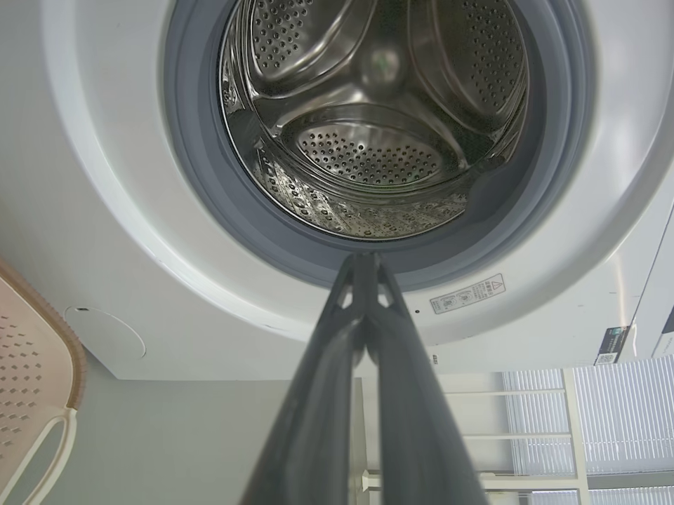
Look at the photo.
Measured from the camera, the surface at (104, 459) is fifty-five centimetres away.
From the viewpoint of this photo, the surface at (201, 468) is seventy-five centimetres away.
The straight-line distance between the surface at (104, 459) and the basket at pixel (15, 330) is thirty-one centimetres.
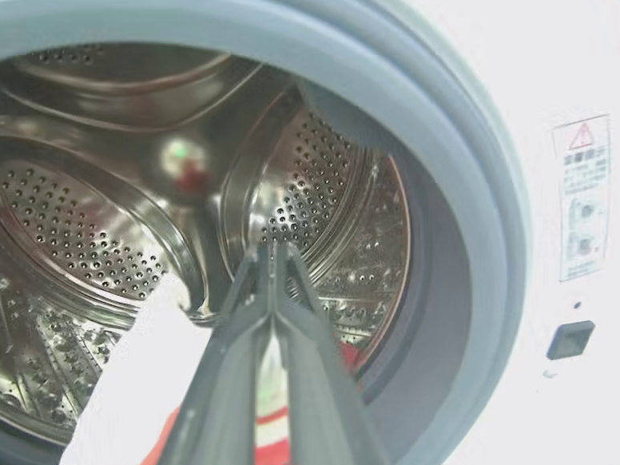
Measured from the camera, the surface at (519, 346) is twenty centimetres away.
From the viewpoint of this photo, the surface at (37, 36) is ten centimetres away.
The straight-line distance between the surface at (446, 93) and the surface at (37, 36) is twelve centimetres.
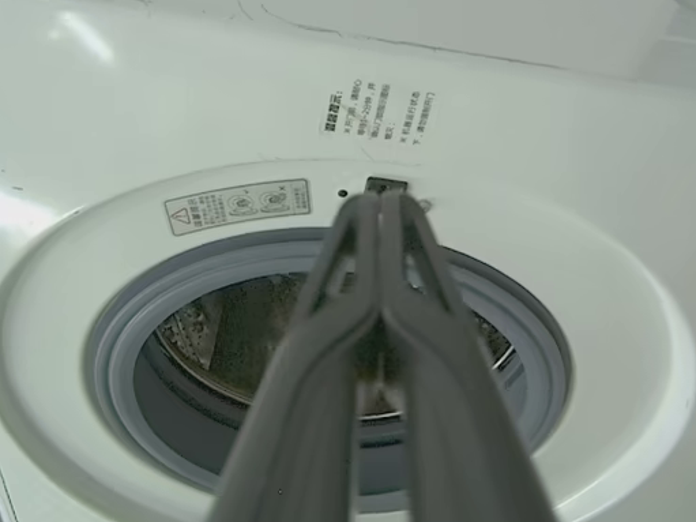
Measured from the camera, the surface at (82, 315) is forty-three centimetres away.
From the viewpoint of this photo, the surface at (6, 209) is thirty-five centimetres away.
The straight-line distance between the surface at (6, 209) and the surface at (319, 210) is sixteen centimetres.
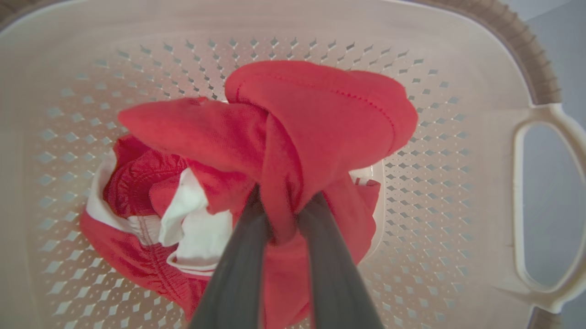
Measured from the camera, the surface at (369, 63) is fifteen centimetres away.
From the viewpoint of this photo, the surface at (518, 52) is eleven centimetres away.
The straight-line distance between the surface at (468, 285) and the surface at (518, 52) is sixteen centimetres.
